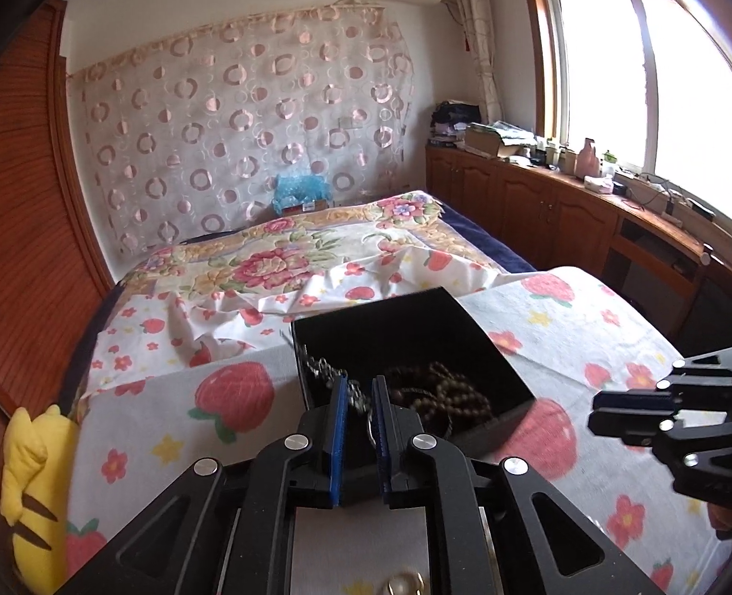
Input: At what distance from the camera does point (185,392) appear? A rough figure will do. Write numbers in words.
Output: nine inches
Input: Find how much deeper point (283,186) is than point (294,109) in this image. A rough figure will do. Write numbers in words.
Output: ten inches
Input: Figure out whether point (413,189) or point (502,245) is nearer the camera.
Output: point (502,245)
